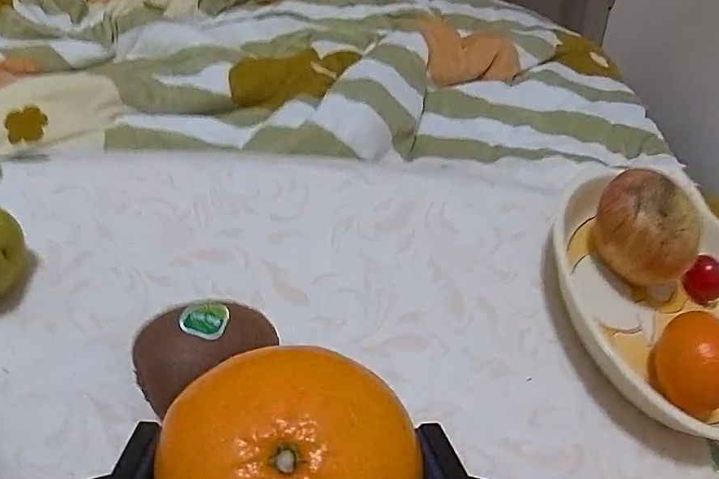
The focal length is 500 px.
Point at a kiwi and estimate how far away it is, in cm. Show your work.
Pixel: (178, 345)
Edges: (136, 380), (251, 308)
Apparent size = sqrt((251 - 136)**2 + (380 - 308)**2) = 136 px
Actual size ~ 5.8 cm
Distance from the camera = focal length * actual size / apparent size = 500 * 5.8 / 136 = 21.3 cm
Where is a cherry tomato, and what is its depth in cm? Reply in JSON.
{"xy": [703, 279], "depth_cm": 24.6}
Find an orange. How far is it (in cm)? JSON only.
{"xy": [286, 463], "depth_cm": 9.0}
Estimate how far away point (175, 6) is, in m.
0.848
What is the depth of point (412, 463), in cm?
9.9
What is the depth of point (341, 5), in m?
0.891
